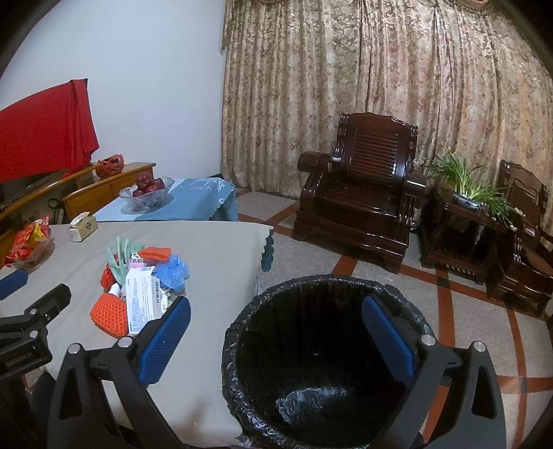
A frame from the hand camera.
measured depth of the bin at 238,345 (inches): 10.8
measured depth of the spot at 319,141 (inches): 78.6
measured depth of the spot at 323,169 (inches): 54.8
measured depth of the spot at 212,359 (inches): 10.9
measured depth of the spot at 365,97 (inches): 58.5
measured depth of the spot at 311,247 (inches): 57.9
